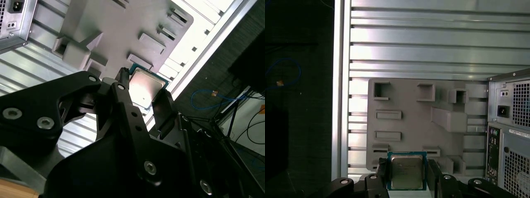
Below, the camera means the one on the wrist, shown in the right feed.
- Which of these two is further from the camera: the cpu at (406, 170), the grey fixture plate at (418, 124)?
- the grey fixture plate
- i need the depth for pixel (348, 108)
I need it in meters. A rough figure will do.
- about 0.37 meters
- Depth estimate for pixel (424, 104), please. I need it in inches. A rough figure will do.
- about 14 inches
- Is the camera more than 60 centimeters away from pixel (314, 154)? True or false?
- true
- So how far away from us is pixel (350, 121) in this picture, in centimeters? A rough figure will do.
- about 37 centimeters
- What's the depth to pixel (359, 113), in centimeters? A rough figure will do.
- about 37 centimeters
